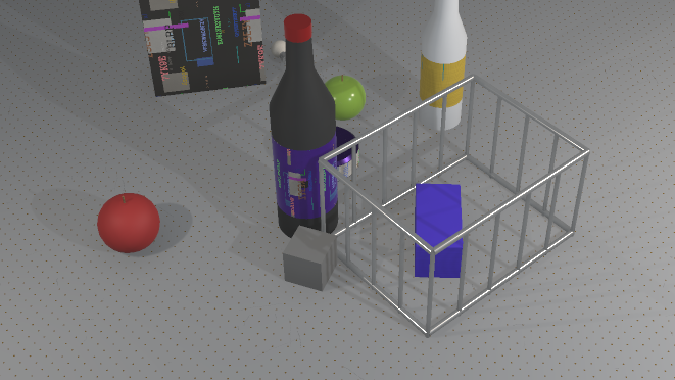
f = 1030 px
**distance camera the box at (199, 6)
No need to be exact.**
1405 mm.

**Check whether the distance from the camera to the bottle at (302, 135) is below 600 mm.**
No.

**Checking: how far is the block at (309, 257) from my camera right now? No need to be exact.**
1194 mm.

